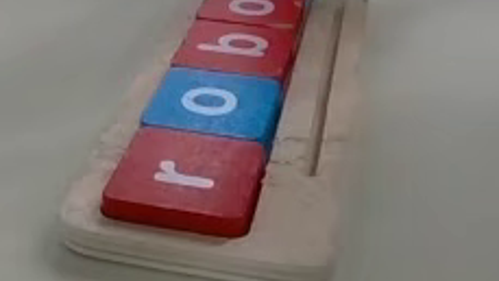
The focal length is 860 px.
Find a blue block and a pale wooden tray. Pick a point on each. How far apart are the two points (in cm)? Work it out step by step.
Blue block: at (199, 103), depth ≈ 21.7 cm
Pale wooden tray: at (290, 247), depth ≈ 17.5 cm
Gap in the image plane ≈ 3.3 cm
Depth gap = 21.7 − 17.5 = 4.2 cm
Distance = √(gap in the image plane² + depth gap²) = √(3.3² + 4.2²) = 5.3 cm
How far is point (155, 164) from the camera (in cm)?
19.3
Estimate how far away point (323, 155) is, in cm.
20.3
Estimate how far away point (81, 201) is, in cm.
18.8
